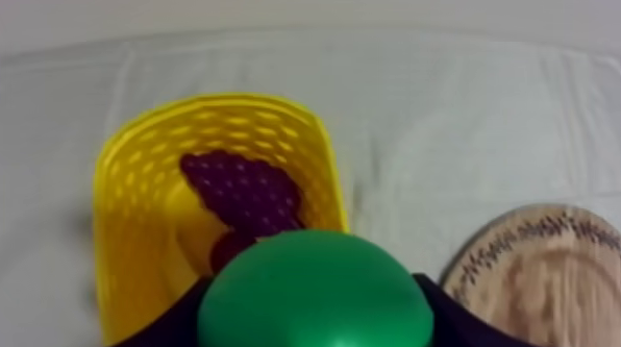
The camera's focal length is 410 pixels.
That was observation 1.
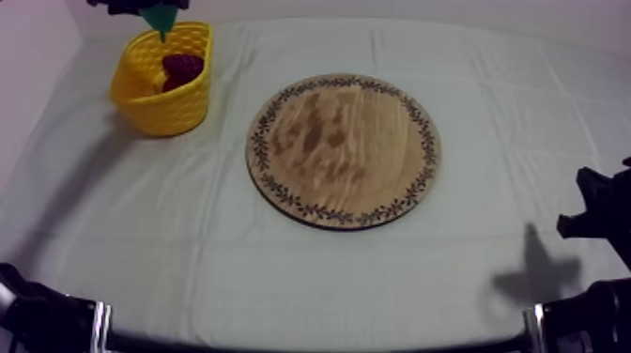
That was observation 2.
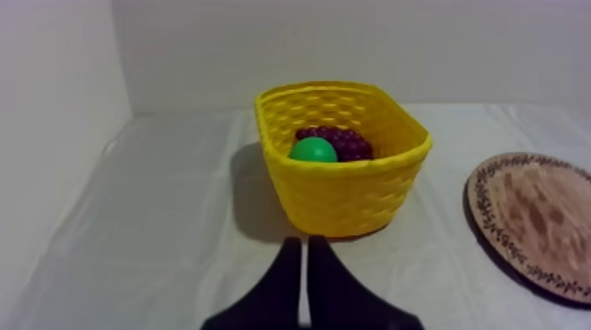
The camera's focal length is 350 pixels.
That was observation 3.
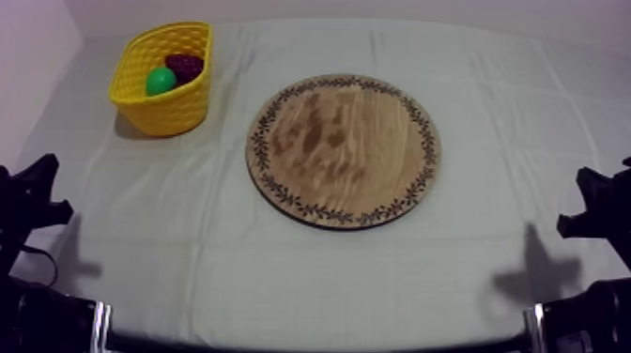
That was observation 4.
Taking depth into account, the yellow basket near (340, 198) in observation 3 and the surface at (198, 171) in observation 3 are 27 cm apart.
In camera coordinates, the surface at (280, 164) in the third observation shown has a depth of 34 cm.
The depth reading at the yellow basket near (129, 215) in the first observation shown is 32 cm.
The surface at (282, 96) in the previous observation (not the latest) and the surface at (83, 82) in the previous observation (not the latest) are 37 cm apart.
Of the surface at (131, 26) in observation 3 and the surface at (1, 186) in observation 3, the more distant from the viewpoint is the surface at (131, 26) in observation 3.
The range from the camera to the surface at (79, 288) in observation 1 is 37 cm.
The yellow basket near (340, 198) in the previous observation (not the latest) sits 36 cm from the camera.
